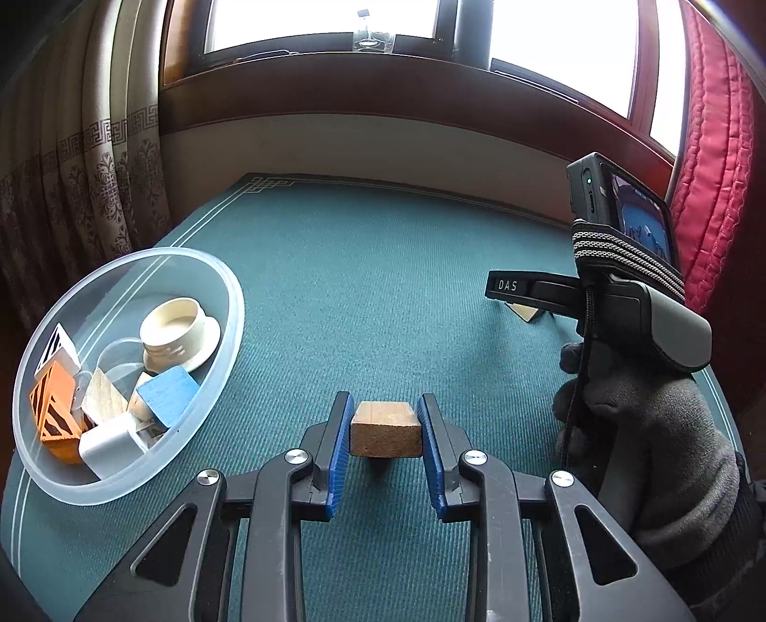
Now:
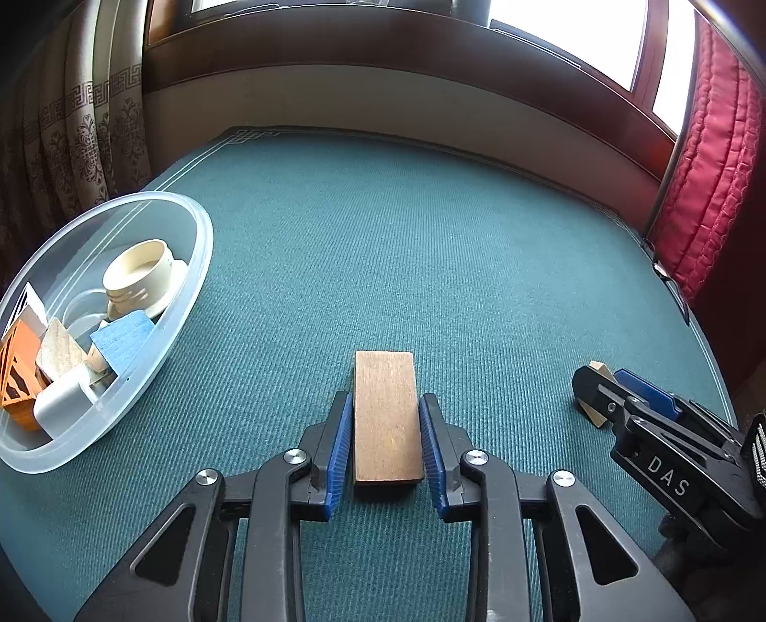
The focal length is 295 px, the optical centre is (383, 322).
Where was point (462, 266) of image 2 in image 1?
[467, 322]
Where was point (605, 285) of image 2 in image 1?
hidden
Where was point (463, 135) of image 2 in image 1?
[468, 181]
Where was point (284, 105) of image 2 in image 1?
[296, 154]
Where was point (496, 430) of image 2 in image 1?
hidden
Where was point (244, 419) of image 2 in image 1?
hidden
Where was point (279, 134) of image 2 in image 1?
[293, 184]
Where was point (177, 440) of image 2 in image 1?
hidden
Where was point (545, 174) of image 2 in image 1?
[548, 214]
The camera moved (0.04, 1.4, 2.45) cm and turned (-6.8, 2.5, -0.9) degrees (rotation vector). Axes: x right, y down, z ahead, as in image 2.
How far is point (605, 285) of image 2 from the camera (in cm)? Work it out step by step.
Same point in image 1: hidden, so can't triangulate
Estimated depth: about 23.8 cm
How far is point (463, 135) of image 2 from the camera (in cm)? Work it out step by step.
Same point in image 1: (468, 181)
Lens distortion: too large to triangulate
Estimated depth: about 40.3 cm
